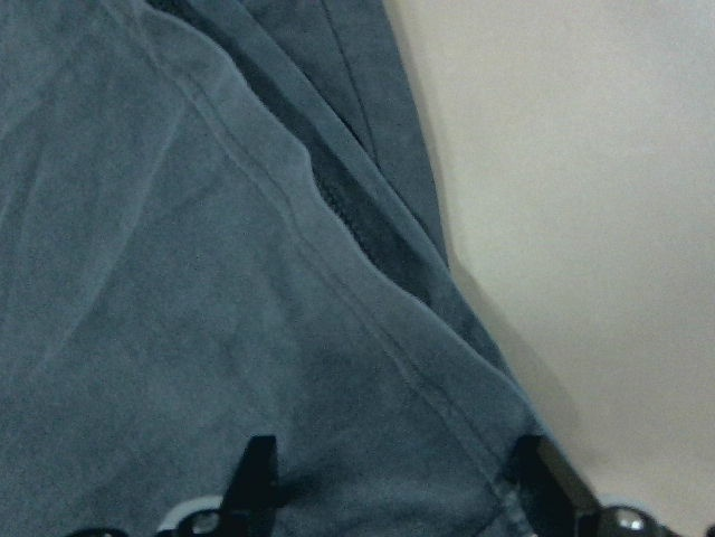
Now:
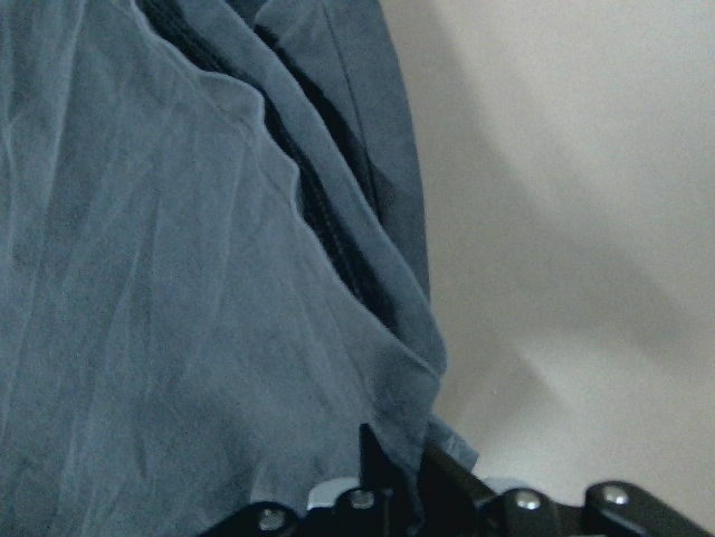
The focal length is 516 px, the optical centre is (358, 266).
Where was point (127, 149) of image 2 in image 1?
[12, 74]
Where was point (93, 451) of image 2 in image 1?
out of view
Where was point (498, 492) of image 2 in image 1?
on the gripper
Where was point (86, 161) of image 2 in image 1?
out of view
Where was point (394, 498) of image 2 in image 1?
on the gripper
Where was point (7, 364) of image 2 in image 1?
out of view
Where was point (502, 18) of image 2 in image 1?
out of view
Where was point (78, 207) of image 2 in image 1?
out of view
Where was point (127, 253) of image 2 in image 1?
out of view
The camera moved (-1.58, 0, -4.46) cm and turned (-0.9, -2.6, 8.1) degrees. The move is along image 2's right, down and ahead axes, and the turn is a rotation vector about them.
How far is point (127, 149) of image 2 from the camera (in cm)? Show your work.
In image 1: (12, 74)
Lens distortion: small
Corrected for the turn = (12, 74) rotated by (0.9, 2.6, -8.1) degrees = (20, 119)
Disparity in x = 20 − 127 = -107 px
Pixels from centre = 20 − 358 = -338 px
Depth = (focal length × move right − pixels from centre × move ahead) ÷ disparity = (516 × (-1.58) − (-338) × (-4.46)) ÷ (-107) = (-815.28 − 1507.48) ÷ (-107) = -2322.76 ÷ (-107) = 21.7 cm
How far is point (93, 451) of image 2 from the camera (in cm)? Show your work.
In image 1: out of view, so can't triangulate
Depth by eye ≈ 22.3 cm
